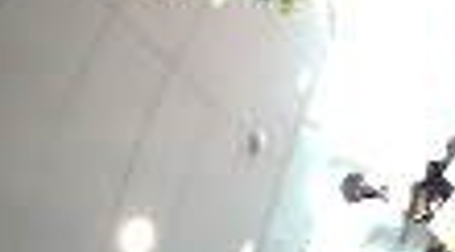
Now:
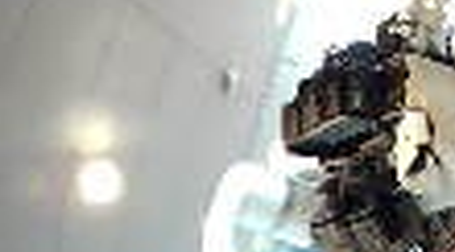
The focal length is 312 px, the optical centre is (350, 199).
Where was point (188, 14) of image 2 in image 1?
[223, 82]
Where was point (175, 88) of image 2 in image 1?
[210, 152]
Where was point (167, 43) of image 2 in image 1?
[204, 109]
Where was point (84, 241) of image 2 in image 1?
out of view
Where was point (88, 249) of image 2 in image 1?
out of view
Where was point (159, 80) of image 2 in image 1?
[196, 144]
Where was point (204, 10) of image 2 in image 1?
[238, 78]
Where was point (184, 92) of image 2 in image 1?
[217, 156]
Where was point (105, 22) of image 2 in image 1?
[150, 88]
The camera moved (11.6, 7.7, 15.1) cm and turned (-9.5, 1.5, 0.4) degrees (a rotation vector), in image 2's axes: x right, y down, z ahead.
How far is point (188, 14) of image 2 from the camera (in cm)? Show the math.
Same point in image 1: (223, 82)
Lens distortion: too large to triangulate
Estimated depth ≈ 185.1 cm
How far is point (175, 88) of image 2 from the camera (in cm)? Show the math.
Same point in image 1: (210, 152)
Lens distortion: too large to triangulate
Estimated depth ≈ 198.4 cm
